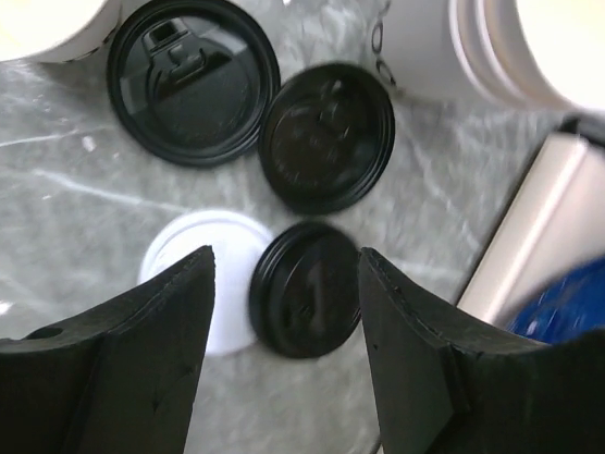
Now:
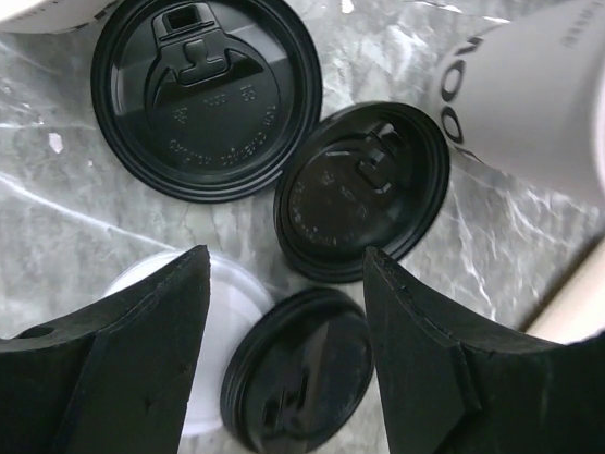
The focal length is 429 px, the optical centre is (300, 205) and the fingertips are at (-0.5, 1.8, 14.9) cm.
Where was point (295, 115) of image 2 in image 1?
[263, 90]
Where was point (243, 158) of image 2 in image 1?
[230, 129]
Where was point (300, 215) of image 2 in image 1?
[282, 165]
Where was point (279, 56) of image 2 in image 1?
[241, 46]
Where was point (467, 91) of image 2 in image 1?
[386, 43]
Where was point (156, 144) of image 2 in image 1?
[163, 130]
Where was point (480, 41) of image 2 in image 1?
[390, 4]
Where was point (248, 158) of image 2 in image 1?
[234, 129]
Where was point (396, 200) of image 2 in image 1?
[359, 142]
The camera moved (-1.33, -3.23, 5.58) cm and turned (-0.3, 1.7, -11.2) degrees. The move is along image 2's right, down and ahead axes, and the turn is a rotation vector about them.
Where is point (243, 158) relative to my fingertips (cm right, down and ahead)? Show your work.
Match in image 1: (230, 129)
Lens distortion: small
Corrected for the turn = (230, 129) rotated by (0.3, -1.7, 11.2) degrees = (233, 113)
Disparity in y = 113 - 158 = -45 px
Pixels from centre = 113 - 205 = -92 px
Depth = (focal length * move down - pixels from centre * move ahead) / disparity = (429 * (-3.23) - (-92) * 5.58) / (-45) = (-1385.67 - (-513.36)) / (-45) = -872.31 / (-45) = 19.4 cm
Right of the camera = (x - centre x) * depth / focal length = (243 - 300) * 19.4 / 429 = -2.6 cm
Down from the camera = (y - centre y) * depth / focal length = (158 - 205) * 19.4 / 429 = -2.1 cm
Offset = (right, down, depth) - fingertips = (-2.6, -2.1, 19.4) - (-0.5, 1.8, 14.9) = (-2.1, -3.9, 4.5) cm
Between the fingers? no
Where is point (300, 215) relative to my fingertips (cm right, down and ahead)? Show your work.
Match in image 1: (282, 165)
Lens distortion: small
Corrected for the turn = (282, 165) rotated by (0.3, -1.7, 11.2) degrees = (278, 159)
Disparity in y = 159 - 215 = -56 px
Pixels from centre = 159 - 205 = -46 px
Depth = (focal length * move down - pixels from centre * move ahead) / disparity = (429 * (-3.23) - (-46) * 5.58) / (-56) = (-1385.67 - (-256.68)) / (-56) = -1128.99 / (-56) = 20.2 cm
Right of the camera = (x - centre x) * depth / focal length = (300 - 300) * 20.2 / 429 = 0.0 cm
Down from the camera = (y - centre y) * depth / focal length = (215 - 205) * 20.2 / 429 = 0.5 cm
Offset = (right, down, depth) - fingertips = (0.0, 0.5, 20.2) - (-0.5, 1.8, 14.9) = (0.5, -1.3, 5.3) cm
Between the fingers? no
